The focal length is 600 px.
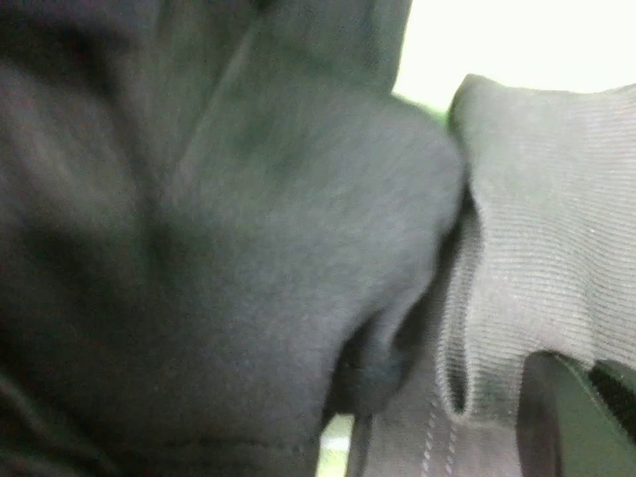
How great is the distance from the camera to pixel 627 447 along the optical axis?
0.273 feet

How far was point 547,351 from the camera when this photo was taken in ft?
0.38

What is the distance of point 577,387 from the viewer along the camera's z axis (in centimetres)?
9.8

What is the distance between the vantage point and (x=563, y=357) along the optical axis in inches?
4.33

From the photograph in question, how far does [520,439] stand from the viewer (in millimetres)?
117

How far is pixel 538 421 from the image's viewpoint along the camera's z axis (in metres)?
0.11

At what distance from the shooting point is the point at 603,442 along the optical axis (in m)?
0.09

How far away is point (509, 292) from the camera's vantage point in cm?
11.9
